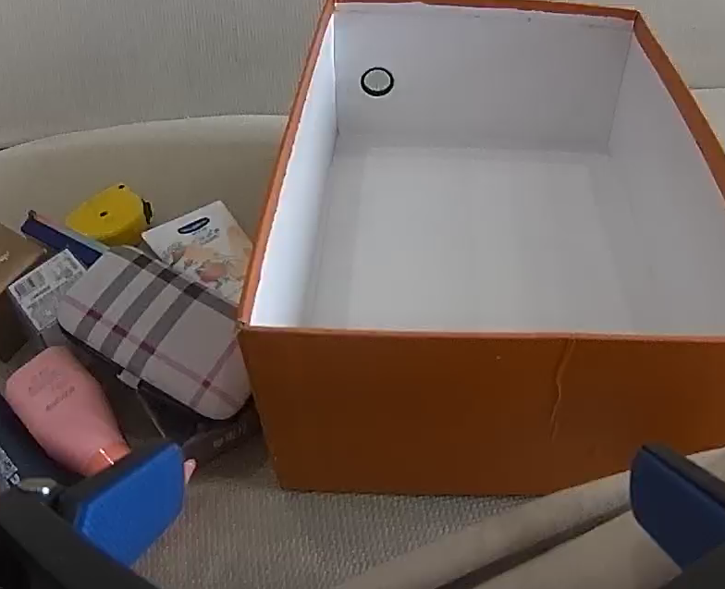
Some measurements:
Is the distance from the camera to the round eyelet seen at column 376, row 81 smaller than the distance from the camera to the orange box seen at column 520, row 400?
no
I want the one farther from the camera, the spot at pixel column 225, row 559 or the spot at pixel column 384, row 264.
the spot at pixel column 384, row 264
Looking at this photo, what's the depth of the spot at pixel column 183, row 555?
28.7 cm
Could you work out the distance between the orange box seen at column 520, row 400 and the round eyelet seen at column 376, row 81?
28.8 cm
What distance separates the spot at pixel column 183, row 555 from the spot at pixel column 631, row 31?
40.4 cm
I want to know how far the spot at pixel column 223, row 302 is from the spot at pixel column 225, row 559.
12.2 cm
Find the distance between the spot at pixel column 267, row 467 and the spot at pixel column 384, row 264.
14.4 cm
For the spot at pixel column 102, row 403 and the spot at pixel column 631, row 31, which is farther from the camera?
the spot at pixel column 631, row 31
